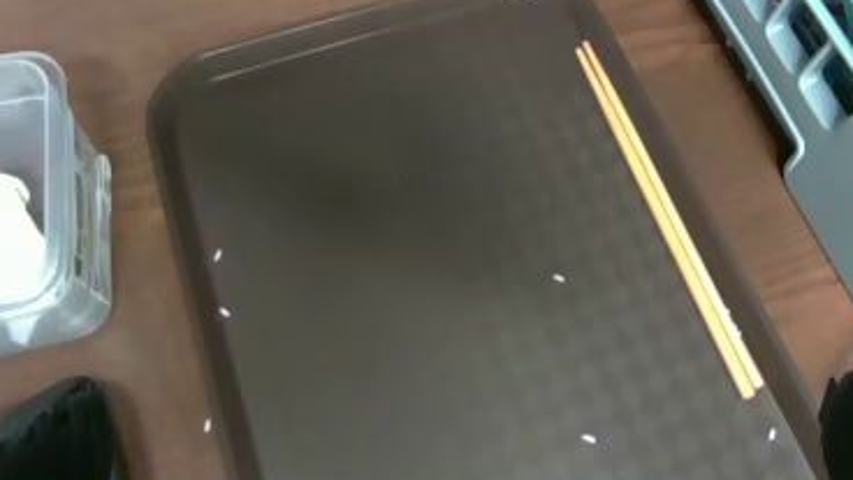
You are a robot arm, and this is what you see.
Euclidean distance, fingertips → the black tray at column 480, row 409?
328 millimetres
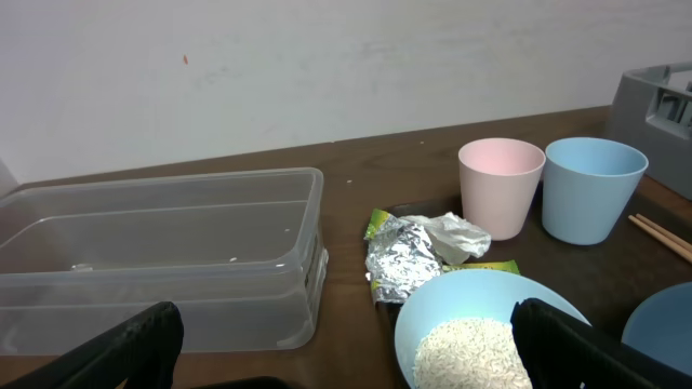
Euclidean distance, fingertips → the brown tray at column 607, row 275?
307 millimetres
